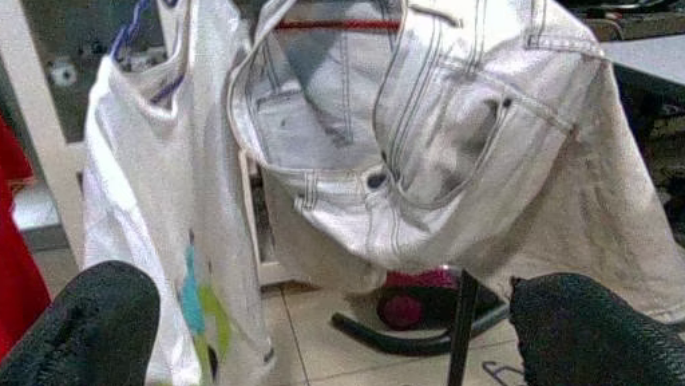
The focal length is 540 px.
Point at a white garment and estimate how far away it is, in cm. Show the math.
Pixel: (463, 140)
Opposite edges: (231, 88), (632, 135)
Span in pixels = sqrt((632 - 231)**2 + (135 - 88)**2) = 404 px
True span ~ 38.3 cm
Distance from the camera = focal length * true span / span in pixels = 540 * 38.3 / 404 = 51.2 cm
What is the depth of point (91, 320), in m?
0.077
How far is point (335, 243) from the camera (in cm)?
73.2
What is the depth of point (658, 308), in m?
0.524
